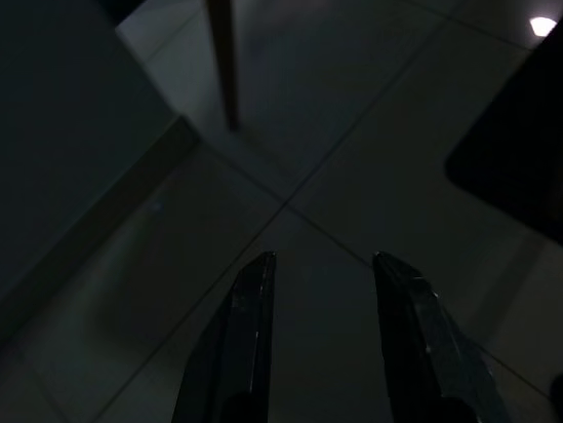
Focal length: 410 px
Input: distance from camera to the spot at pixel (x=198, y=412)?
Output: 6.6 cm
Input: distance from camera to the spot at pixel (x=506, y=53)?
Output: 86.1 cm
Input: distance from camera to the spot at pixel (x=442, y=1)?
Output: 94.3 cm
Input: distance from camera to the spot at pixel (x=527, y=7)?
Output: 88.2 cm
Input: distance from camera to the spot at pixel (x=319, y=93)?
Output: 92.5 cm
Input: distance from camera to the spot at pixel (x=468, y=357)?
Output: 7.0 cm
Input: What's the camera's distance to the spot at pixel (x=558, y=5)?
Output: 86.1 cm
